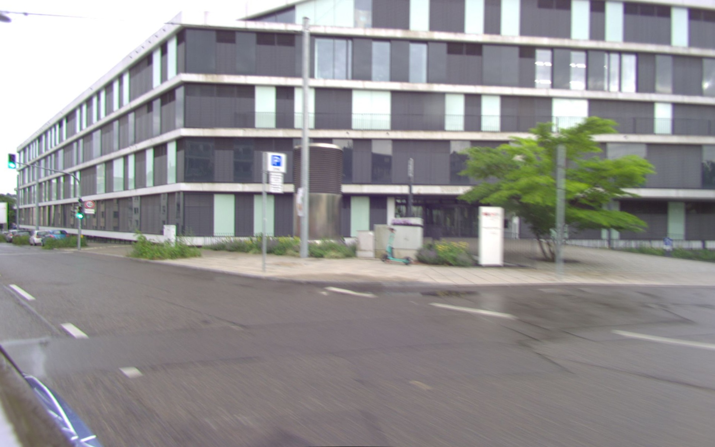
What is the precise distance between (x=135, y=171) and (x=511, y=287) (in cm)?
3185

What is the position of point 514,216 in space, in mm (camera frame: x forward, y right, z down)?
(16865, 7379, -226)

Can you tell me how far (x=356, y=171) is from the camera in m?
25.5

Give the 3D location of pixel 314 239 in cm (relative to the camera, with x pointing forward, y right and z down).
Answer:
(1837, -187, 82)

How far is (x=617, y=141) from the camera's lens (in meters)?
25.3

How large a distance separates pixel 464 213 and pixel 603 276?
72.0 feet

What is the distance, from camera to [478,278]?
34.6ft

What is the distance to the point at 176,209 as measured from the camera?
85.5ft

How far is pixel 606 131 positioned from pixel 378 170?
46.1 feet

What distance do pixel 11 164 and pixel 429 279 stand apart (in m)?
28.9

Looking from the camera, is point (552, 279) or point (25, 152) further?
point (25, 152)

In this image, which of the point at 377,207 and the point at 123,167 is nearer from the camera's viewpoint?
the point at 377,207

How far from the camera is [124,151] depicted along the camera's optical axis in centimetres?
3220

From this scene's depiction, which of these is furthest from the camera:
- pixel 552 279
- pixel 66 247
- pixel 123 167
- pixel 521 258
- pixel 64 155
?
pixel 64 155

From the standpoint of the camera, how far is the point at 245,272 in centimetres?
1200

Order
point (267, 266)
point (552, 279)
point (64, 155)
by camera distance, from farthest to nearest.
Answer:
point (64, 155), point (267, 266), point (552, 279)

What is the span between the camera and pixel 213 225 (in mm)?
25479

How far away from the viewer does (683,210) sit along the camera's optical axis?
92.7 ft

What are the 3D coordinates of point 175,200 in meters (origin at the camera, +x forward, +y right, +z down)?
(25.93, -12.27, -1.43)

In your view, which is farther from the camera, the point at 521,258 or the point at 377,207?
the point at 377,207

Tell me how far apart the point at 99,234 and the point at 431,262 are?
3666 centimetres

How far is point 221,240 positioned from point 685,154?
32.4 meters

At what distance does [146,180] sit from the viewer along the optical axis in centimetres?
2978
